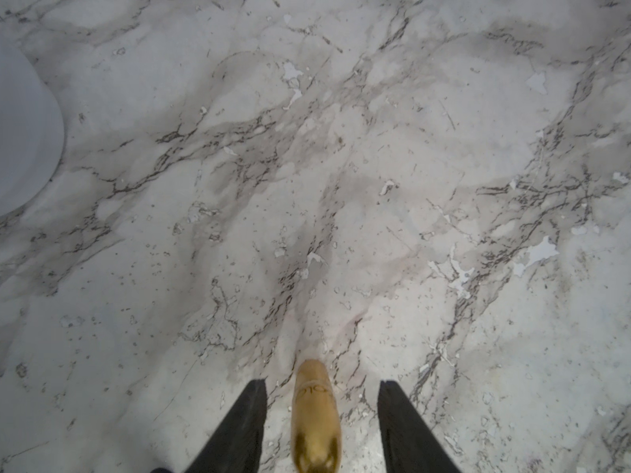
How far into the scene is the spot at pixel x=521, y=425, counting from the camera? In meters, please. Around 0.150 m.
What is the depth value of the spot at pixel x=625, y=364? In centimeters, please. Roughly 15.7 cm from the viewpoint.
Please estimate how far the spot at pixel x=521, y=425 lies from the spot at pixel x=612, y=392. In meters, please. It comes to 0.062 m.
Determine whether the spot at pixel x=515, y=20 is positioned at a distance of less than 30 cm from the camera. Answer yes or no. Yes
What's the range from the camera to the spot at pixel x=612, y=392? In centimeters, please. About 15.5 cm.
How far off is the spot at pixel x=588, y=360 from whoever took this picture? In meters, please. It's roughly 0.156 m from the lens.
